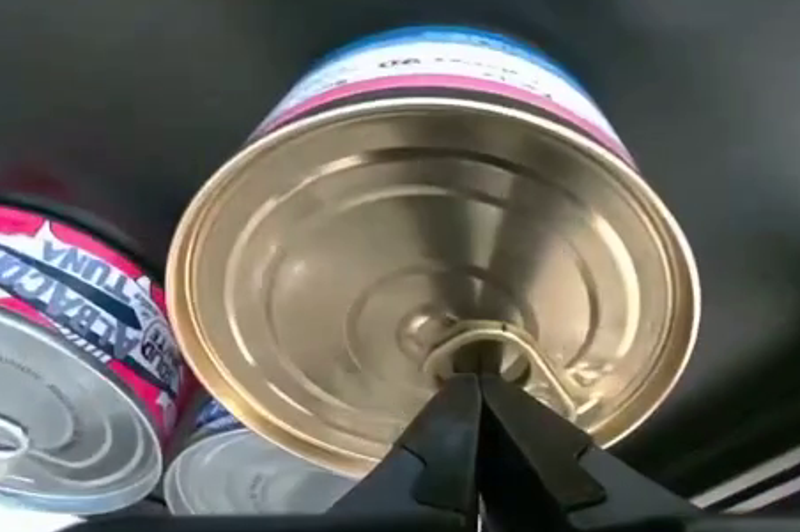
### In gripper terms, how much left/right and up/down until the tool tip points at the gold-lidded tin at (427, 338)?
11 mm to the left, 10 mm up

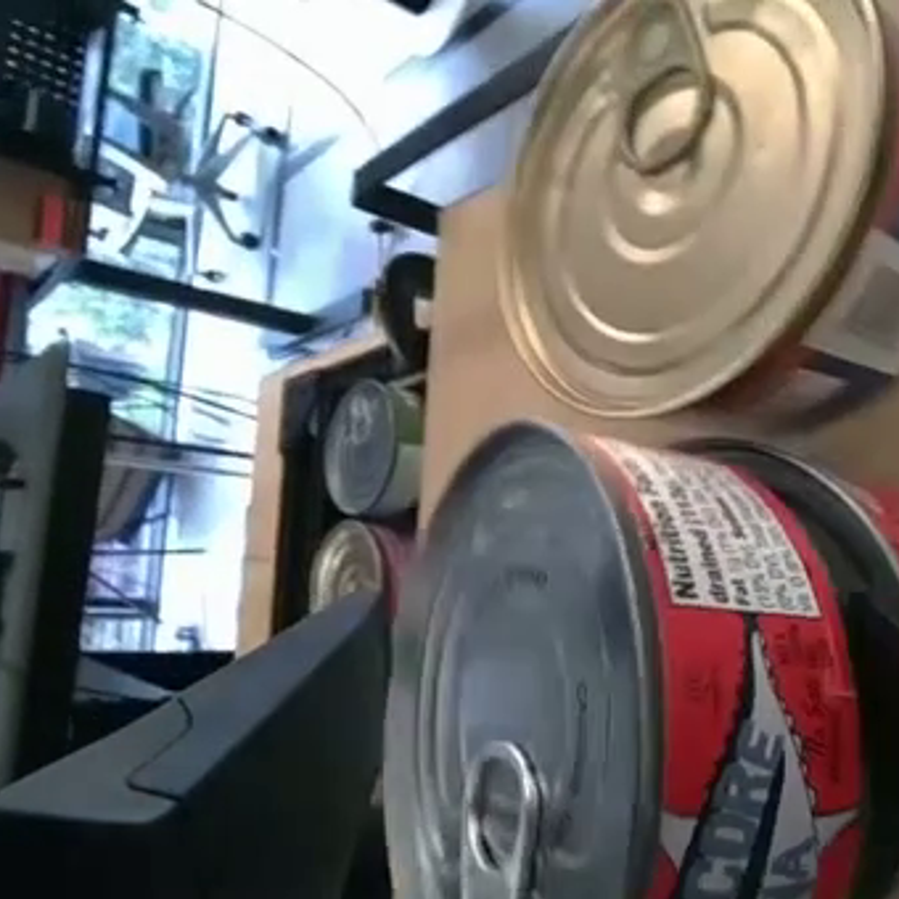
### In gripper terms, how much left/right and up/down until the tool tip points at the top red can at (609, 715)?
4 mm to the left, 2 mm down

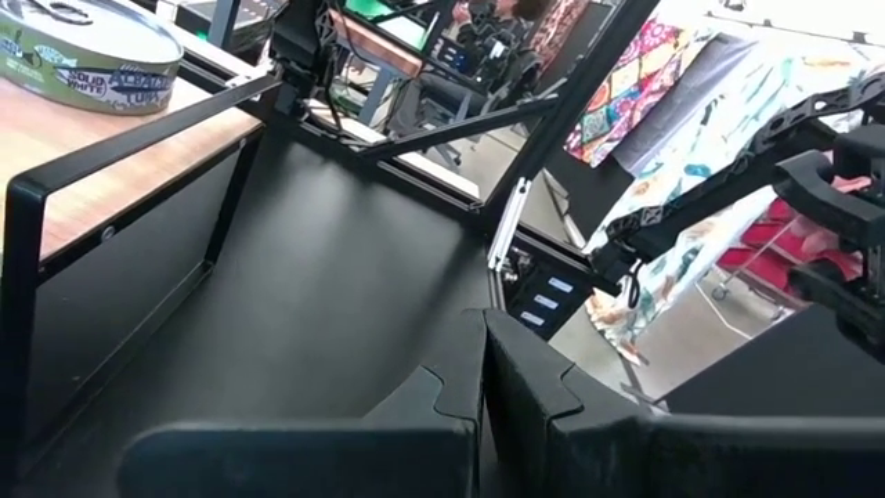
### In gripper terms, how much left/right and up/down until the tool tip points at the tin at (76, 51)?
188 mm to the left, 74 mm up

